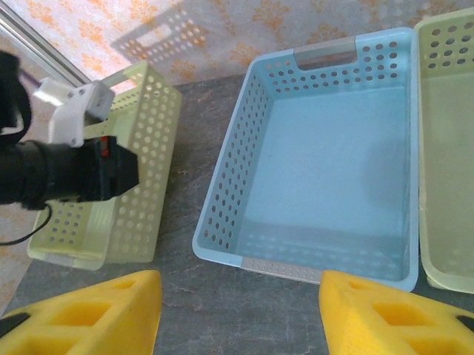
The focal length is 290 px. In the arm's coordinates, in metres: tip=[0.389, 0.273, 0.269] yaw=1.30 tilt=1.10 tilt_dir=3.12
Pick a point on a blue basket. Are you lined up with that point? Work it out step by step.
Blue basket: pixel (313, 191)
Going straight down, the gripper lands at: (351, 338)
Offset right in the image ~ -0.012 m
Offset up in the image ~ 0.164 m
Image right, in the arm's axes = (cos(yaw), sin(yaw)) = (cos(1.30), sin(1.30)) = (0.267, 0.964)
Image up, in the arm's axes = (-sin(yaw), cos(yaw)) = (-0.964, 0.267)
Move = offset right * image right + offset up * image up = -0.012 * (0.267, 0.964) + 0.164 * (-0.964, 0.267) = (-0.161, 0.032) m
Target = tip + move = (0.389, 0.273) + (-0.161, 0.032) = (0.228, 0.305) m
Distance to move = sqrt((-0.161)**2 + 0.032**2) = 0.164 m
Lined up (within 0.02 m)? 0.164 >= 0.02, so no
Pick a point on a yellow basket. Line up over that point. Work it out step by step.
Yellow basket: pixel (446, 35)
Going straight down, the gripper lands at: (351, 338)
Offset right in the image ~ 0.174 m
Offset up in the image ~ 0.291 m
Image right, in the arm's axes = (cos(yaw), sin(yaw)) = (cos(1.30), sin(1.30)) = (0.267, 0.964)
Image up, in the arm's axes = (-sin(yaw), cos(yaw)) = (-0.964, 0.267)
Move = offset right * image right + offset up * image up = 0.174 * (0.267, 0.964) + 0.291 * (-0.964, 0.267) = (-0.234, 0.245) m
Target = tip + move = (0.389, 0.273) + (-0.234, 0.245) = (0.155, 0.518) m
Distance to move = sqrt((-0.234)**2 + 0.245**2) = 0.339 m
Lined up already (within 0.02 m)? 0.339 >= 0.02, so no
